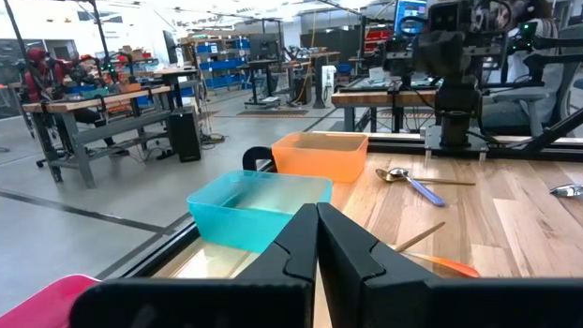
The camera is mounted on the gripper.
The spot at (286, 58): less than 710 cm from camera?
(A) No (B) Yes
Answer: B
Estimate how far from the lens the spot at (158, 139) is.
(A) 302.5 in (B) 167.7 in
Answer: B
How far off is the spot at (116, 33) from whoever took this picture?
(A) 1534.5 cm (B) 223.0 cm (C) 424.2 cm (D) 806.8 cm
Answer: C
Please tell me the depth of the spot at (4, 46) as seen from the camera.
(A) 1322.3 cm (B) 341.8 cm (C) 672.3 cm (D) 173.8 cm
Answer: B
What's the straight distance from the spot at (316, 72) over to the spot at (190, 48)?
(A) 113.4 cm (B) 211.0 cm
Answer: B
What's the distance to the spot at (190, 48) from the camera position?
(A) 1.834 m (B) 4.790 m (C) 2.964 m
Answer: B
